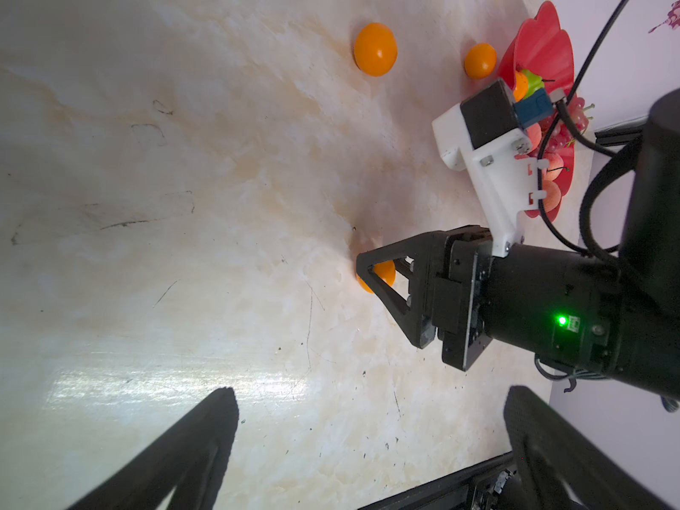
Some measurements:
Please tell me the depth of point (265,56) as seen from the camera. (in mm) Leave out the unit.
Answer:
183
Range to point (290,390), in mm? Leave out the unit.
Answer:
222
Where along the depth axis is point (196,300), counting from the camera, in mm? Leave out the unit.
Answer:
178
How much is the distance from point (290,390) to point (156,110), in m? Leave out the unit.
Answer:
0.187
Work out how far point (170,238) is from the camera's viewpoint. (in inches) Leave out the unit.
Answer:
6.6
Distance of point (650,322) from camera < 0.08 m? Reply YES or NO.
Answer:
NO
